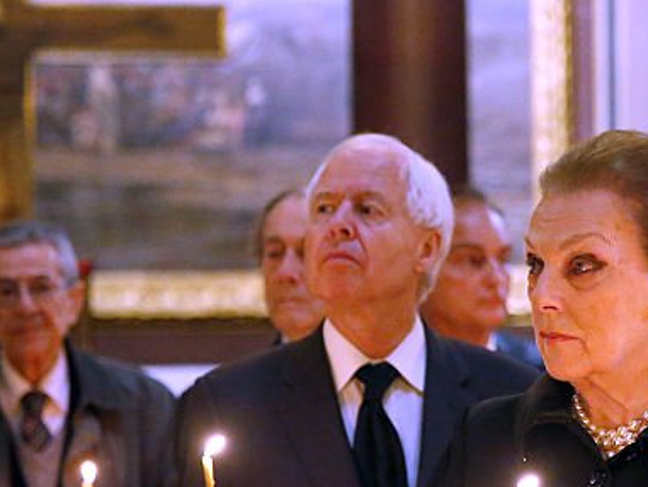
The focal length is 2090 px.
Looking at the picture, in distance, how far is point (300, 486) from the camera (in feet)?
11.7

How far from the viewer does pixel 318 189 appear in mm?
3873

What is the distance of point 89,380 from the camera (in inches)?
209

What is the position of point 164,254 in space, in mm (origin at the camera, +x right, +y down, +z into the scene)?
(-854, 62, 11396)

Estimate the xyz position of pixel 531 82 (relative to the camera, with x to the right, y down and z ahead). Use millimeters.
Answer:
(1193, -927, 12046)

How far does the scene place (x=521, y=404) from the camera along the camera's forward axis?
2868 millimetres

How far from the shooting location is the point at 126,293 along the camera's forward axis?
11285 millimetres

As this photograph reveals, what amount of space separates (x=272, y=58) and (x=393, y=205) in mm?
7903

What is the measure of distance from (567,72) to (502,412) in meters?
9.36

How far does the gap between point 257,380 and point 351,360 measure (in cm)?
17

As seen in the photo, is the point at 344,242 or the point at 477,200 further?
the point at 477,200

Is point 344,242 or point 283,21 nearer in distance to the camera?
point 344,242

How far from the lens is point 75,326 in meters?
6.31

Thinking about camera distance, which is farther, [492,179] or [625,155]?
[492,179]

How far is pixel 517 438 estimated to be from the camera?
283 centimetres

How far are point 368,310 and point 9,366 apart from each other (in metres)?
1.90

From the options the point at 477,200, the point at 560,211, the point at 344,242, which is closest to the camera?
the point at 560,211

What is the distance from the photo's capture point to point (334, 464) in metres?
3.57

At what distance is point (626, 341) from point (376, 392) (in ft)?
3.26

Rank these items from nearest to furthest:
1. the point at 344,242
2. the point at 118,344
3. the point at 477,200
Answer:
the point at 344,242
the point at 477,200
the point at 118,344

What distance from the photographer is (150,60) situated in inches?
452

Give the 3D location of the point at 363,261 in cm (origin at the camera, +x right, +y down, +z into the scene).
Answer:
(7, 3, 374)

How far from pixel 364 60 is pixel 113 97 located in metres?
4.03
